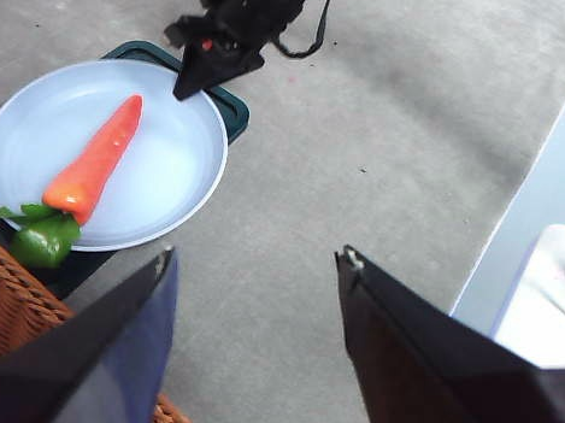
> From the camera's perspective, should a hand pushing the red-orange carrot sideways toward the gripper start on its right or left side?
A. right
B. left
B
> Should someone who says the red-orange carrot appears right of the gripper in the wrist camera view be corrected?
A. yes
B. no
A
